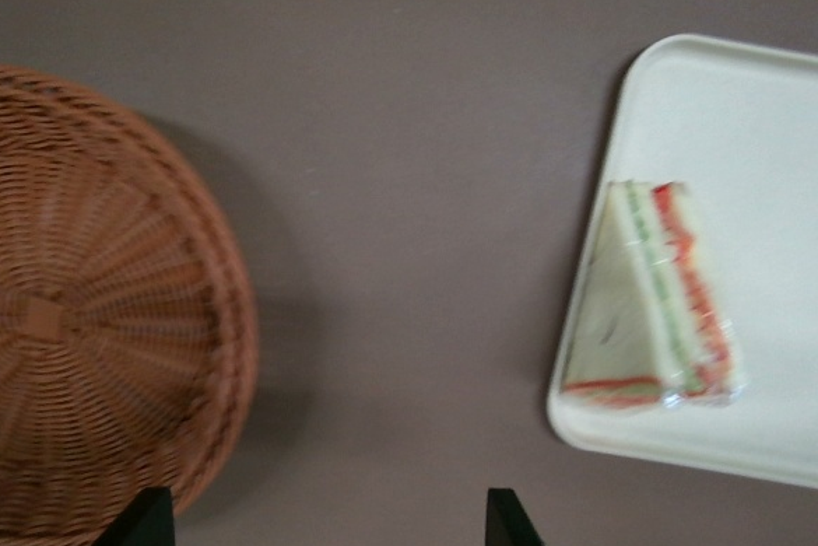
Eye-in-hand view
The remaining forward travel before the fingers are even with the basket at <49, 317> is 0.195 metres.
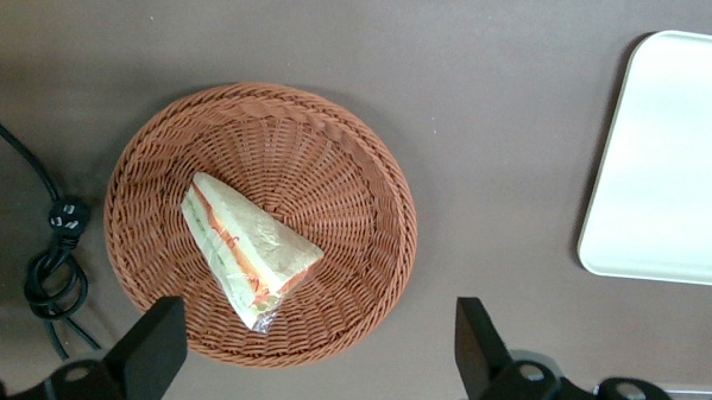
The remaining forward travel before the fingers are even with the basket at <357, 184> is 0.307 metres.
